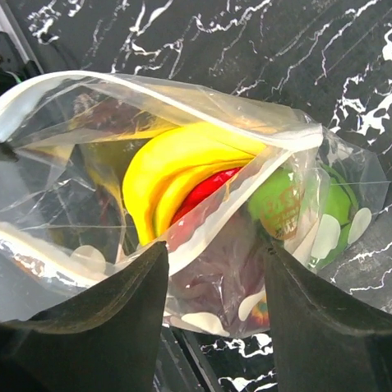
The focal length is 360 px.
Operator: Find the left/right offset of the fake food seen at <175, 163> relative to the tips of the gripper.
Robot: 3.0 centimetres to the left.
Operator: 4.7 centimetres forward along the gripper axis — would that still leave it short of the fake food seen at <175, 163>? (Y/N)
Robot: Y.
